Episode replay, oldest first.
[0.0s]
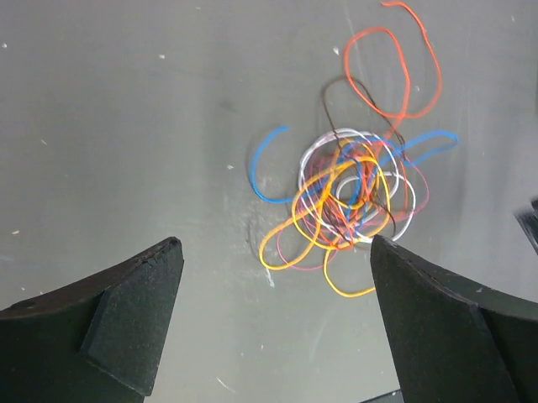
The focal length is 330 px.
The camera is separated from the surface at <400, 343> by 112 millimetres.
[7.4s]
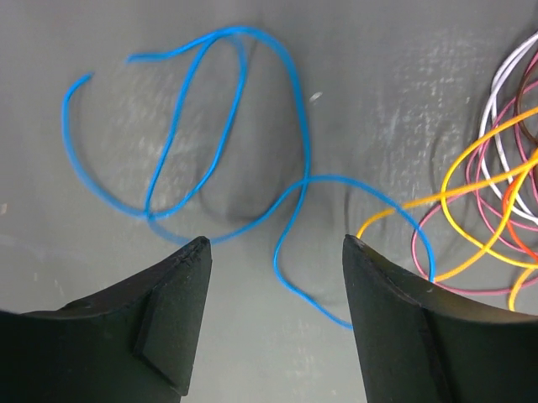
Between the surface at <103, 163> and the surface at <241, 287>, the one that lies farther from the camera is the surface at <241, 287>.
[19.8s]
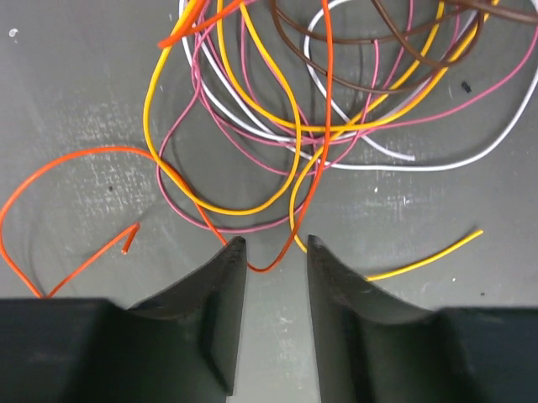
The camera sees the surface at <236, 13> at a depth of 130 millimetres.
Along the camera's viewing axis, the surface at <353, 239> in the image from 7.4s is 137 millimetres out.
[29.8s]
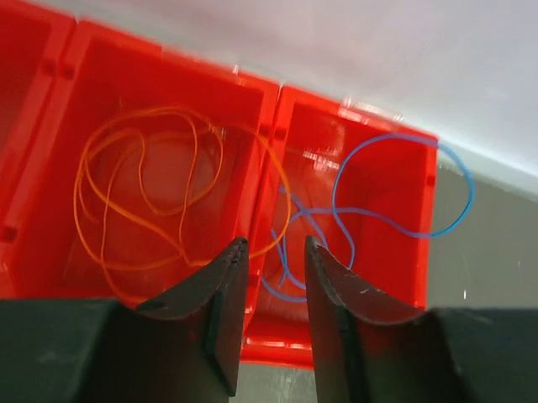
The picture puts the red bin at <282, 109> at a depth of 204 millimetres.
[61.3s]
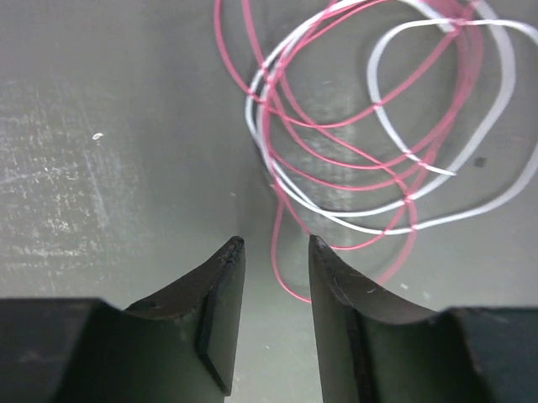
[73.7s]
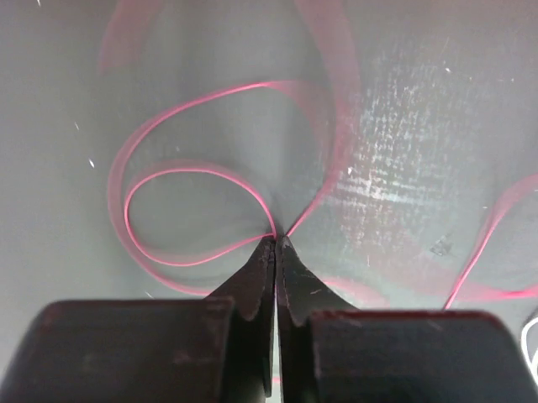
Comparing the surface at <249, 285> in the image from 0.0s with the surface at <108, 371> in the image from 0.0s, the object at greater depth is the surface at <249, 285> in the image from 0.0s.
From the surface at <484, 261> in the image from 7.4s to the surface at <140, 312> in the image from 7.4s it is 165 millimetres.
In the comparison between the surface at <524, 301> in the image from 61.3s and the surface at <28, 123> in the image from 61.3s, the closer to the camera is the surface at <28, 123> in the image from 61.3s.
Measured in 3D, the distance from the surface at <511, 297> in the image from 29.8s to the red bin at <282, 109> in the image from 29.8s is 306 millimetres.
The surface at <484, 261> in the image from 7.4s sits 166 millimetres from the camera.
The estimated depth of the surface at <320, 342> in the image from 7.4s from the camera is 196 millimetres.
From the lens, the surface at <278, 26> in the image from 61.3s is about 132 millimetres away.
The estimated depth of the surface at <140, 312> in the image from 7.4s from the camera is 75 millimetres.
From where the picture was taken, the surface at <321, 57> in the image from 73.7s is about 118 millimetres away.
